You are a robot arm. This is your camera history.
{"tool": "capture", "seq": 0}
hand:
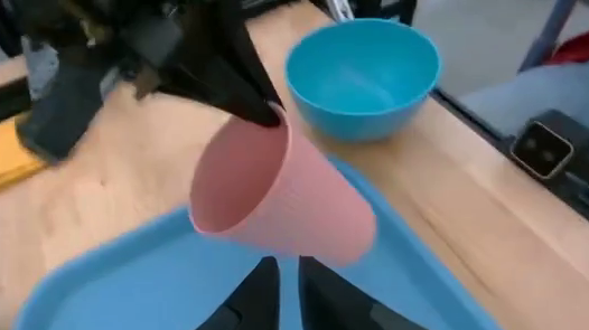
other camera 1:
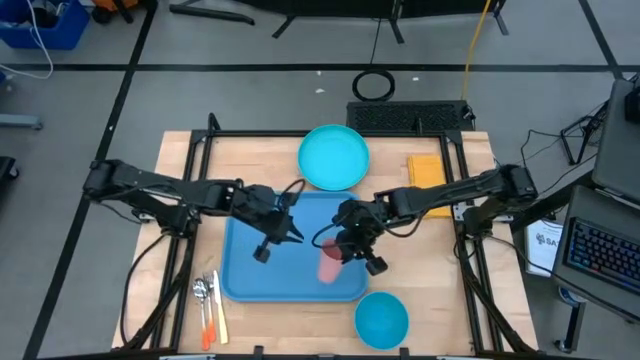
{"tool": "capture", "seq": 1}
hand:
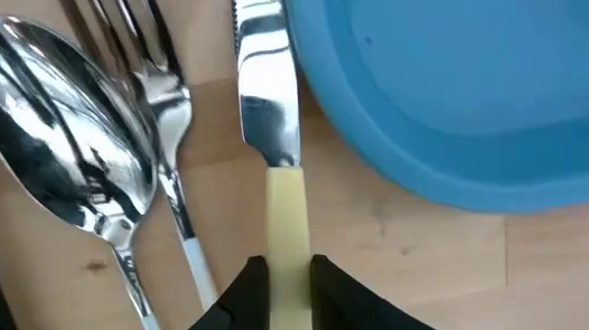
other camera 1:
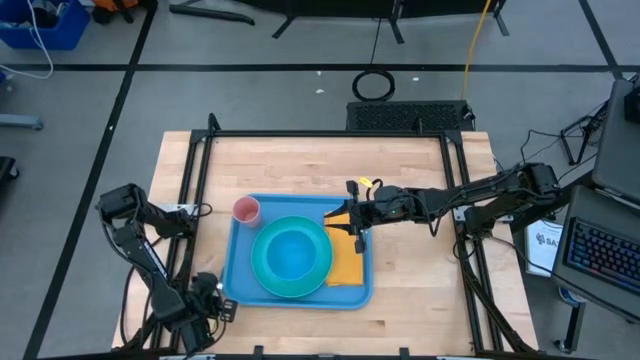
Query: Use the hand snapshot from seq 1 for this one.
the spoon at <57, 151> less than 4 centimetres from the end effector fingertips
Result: No.
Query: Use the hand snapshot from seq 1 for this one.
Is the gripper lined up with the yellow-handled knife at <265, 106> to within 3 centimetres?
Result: No.
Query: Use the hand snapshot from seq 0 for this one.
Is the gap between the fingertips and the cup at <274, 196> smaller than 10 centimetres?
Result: Yes.
